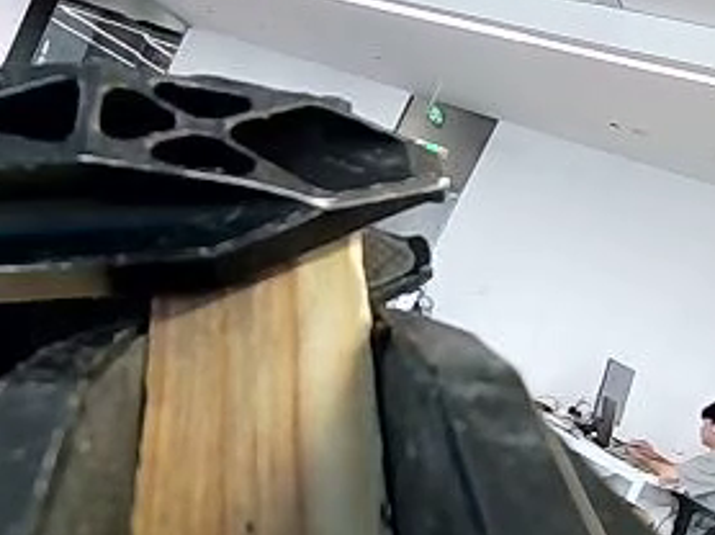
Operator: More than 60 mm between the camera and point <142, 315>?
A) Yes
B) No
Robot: A) Yes
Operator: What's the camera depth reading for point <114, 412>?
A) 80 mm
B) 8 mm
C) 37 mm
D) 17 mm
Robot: A) 80 mm
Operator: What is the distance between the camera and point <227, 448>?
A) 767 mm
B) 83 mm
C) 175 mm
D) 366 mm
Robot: B) 83 mm
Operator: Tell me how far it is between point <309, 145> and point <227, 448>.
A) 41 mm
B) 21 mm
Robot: A) 41 mm
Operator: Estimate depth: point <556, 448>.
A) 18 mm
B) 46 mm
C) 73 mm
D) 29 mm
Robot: C) 73 mm
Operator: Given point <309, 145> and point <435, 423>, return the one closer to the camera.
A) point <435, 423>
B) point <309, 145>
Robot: A) point <435, 423>
